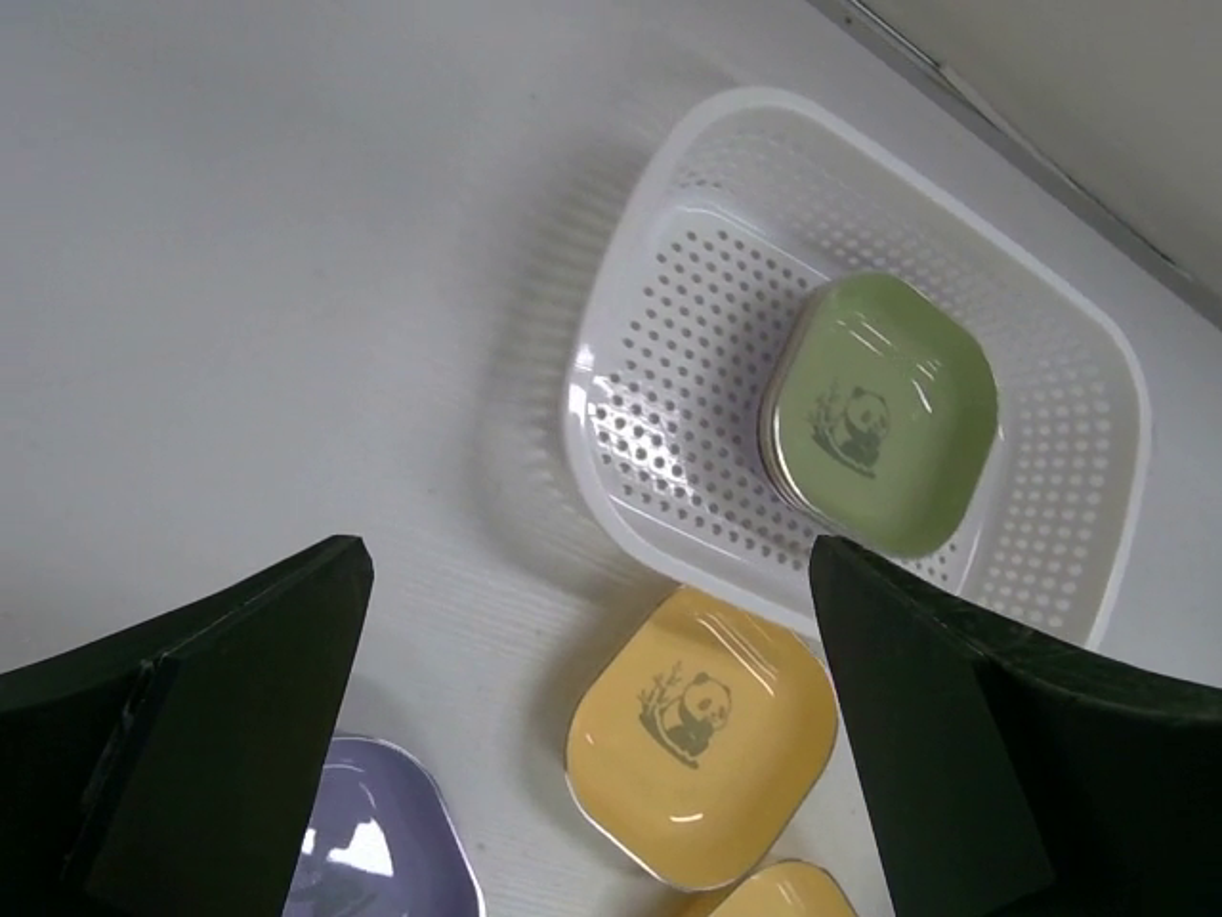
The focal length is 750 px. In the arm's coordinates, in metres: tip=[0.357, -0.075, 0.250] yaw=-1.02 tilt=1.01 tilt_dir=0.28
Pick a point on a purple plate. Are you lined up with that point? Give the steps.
Purple plate: pixel (384, 854)
Spot straight below the gripper: (420, 533)
Gap right in the image ~ -0.017 m
Gap up in the image ~ -0.153 m
Image right, in the arm's axes = (cos(yaw), sin(yaw)) = (cos(-1.02), sin(-1.02)) = (0.523, -0.852)
Image up, in the arm's axes = (-sin(yaw), cos(yaw)) = (0.852, 0.523)
Move = gap right * image right + gap up * image up = -0.017 * (0.523, -0.852) + (-0.153) * (0.852, 0.523) = (-0.139, -0.066) m
Goal = tip + move = (0.357, -0.075) + (-0.139, -0.066) = (0.218, -0.141) m
Length of the move = sqrt((-0.139)**2 + (-0.066)**2) = 0.154 m
Lined up (within 0.02 m)? 0.154 >= 0.02, so no
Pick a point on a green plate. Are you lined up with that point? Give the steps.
Green plate: pixel (881, 405)
Spot straight below the gripper: (420, 533)
Gap right in the image ~ 0.263 m
Gap up in the image ~ 0.072 m
Image right, in the arm's axes = (cos(yaw), sin(yaw)) = (cos(-1.02), sin(-1.02)) = (0.523, -0.852)
Image up, in the arm's axes = (-sin(yaw), cos(yaw)) = (0.852, 0.523)
Move = gap right * image right + gap up * image up = 0.263 * (0.523, -0.852) + 0.072 * (0.852, 0.523) = (0.199, -0.186) m
Goal = tip + move = (0.357, -0.075) + (0.199, -0.186) = (0.556, -0.261) m
Length of the move = sqrt(0.199**2 + (-0.186)**2) = 0.272 m
Lined up (within 0.02 m)? 0.272 >= 0.02, so no
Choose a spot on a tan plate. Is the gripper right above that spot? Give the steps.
Tan plate: pixel (701, 736)
Spot straight below the gripper: (420, 533)
Gap right in the image ~ 0.155 m
Gap up in the image ~ -0.118 m
Image right, in the arm's axes = (cos(yaw), sin(yaw)) = (cos(-1.02), sin(-1.02)) = (0.523, -0.852)
Image up, in the arm's axes = (-sin(yaw), cos(yaw)) = (0.852, 0.523)
Move = gap right * image right + gap up * image up = 0.155 * (0.523, -0.852) + (-0.118) * (0.852, 0.523) = (-0.019, -0.194) m
Goal = tip + move = (0.357, -0.075) + (-0.019, -0.194) = (0.338, -0.269) m
Length of the move = sqrt((-0.019)**2 + (-0.194)**2) = 0.195 m
Lined up (within 0.02 m)? 0.195 >= 0.02, so no
